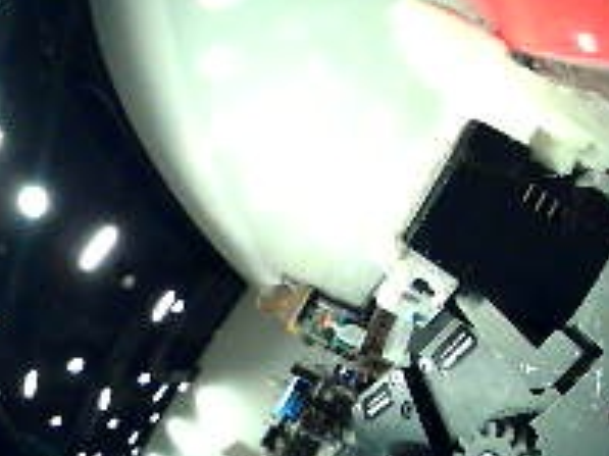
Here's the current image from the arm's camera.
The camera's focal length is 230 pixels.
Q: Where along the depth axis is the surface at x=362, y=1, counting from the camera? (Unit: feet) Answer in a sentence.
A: From the lens, the surface at x=362, y=1 is about 1.2 ft away.
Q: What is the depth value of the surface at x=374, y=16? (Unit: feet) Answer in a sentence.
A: From the viewpoint of this photo, the surface at x=374, y=16 is 1.2 ft away.
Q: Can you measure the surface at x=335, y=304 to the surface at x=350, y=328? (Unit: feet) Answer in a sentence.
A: The segment joining the surface at x=335, y=304 and the surface at x=350, y=328 has a length of 3.2 ft.
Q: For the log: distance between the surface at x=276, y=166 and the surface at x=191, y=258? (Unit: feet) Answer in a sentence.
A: Measured in 3D, the distance from the surface at x=276, y=166 to the surface at x=191, y=258 is 13.8 ft.
